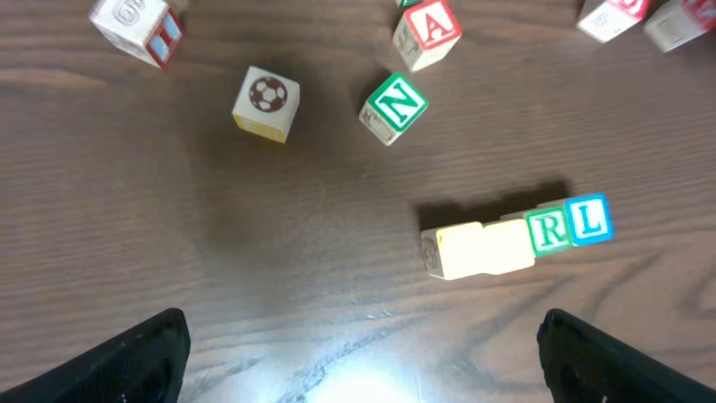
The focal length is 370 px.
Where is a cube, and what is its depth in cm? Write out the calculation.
Position in the image: (270, 94)
Endpoints: (256, 133), (277, 75)
Span in pixels = sqrt((277 - 256)^2 + (133 - 75)^2) = 62 px
True span: about 3.6 cm
Depth = focal length * true span / span in pixels = 370 * 3.6 / 62 = 21.5 cm
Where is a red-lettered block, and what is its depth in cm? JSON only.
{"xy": [608, 17], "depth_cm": 26.6}
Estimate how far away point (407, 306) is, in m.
0.238
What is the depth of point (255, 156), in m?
0.232
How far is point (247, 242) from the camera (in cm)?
22.5
